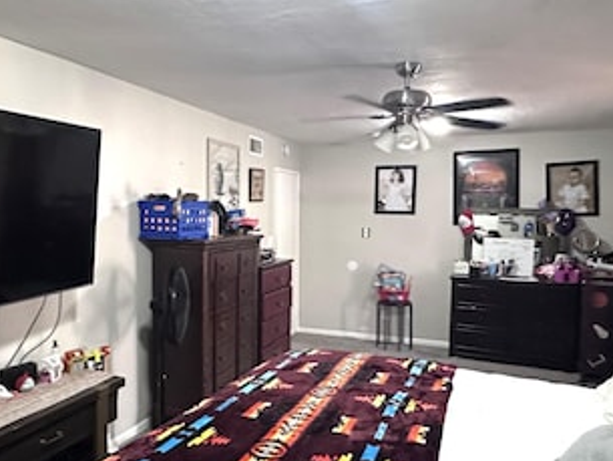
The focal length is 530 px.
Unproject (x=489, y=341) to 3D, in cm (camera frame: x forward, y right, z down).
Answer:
(544, 180, 111)

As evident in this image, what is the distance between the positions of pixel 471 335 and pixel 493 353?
0.27m

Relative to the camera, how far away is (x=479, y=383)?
2.70 meters

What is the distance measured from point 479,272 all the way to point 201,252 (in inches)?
124

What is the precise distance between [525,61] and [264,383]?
225 centimetres

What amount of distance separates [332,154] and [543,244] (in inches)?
99.6

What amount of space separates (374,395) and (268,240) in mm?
3622

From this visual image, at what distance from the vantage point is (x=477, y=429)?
212 centimetres

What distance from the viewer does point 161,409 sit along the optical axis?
372 centimetres

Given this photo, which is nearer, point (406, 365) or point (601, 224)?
point (406, 365)

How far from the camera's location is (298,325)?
6.76 metres

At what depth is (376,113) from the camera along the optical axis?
4.47m

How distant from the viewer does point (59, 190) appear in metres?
2.48

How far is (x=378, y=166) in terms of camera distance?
6365mm

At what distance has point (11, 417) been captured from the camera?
6.78ft

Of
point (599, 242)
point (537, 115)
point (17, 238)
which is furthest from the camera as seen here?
point (599, 242)

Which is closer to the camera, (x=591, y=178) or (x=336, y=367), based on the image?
(x=336, y=367)

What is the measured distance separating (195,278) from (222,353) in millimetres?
653

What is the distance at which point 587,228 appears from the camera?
18.7 ft

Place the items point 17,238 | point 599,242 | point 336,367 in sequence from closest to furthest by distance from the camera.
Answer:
point 17,238 → point 336,367 → point 599,242

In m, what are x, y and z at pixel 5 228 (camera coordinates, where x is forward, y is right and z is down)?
(2.21, -1.32, -0.01)

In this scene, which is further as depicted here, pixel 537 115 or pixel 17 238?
pixel 537 115

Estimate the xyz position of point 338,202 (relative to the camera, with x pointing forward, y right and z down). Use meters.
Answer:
(6.55, 0.36, -0.33)
